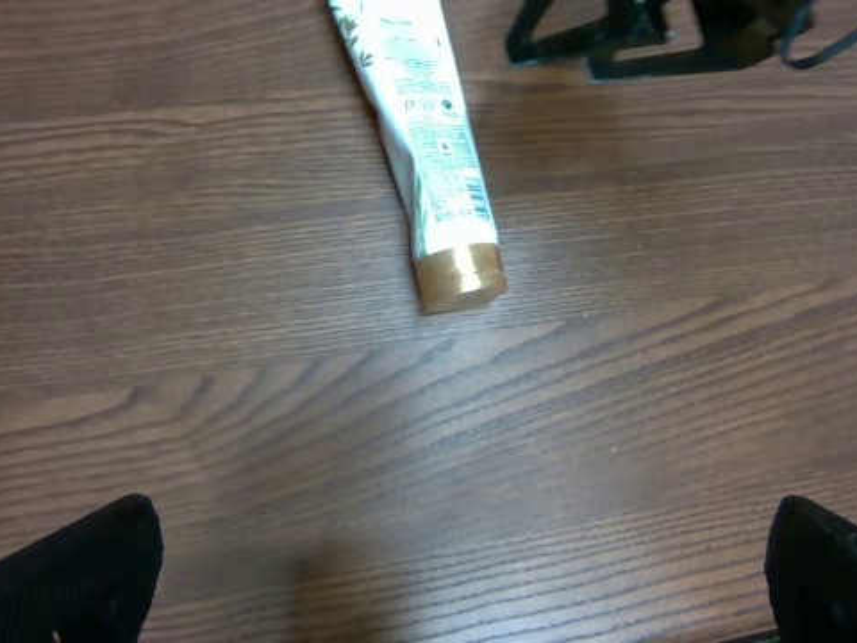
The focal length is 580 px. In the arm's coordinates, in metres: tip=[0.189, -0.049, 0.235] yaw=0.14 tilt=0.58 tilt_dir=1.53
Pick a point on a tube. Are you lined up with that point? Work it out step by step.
Tube: at (393, 29)
Where the gripper would land: (401, 429)
Error right in the image: about -0.009 m
Error up in the image: about 0.228 m
Image right, in the arm's axes = (cos(yaw), sin(yaw)) = (cos(0.14), sin(0.14)) = (0.990, 0.140)
Image up, in the arm's axes = (-sin(yaw), cos(yaw)) = (-0.140, 0.990)
Move = error right * image right + error up * image up = -0.009 * (0.990, 0.140) + 0.228 * (-0.140, 0.990) = (-0.041, 0.224) m
New position = tip + move = (0.189, -0.049) + (-0.041, 0.224) = (0.148, 0.175) m
Length of the move = sqrt((-0.041)^2 + 0.224^2) = 0.228 m
Lined up (within 0.02 m)? 0.228 >= 0.02, so no
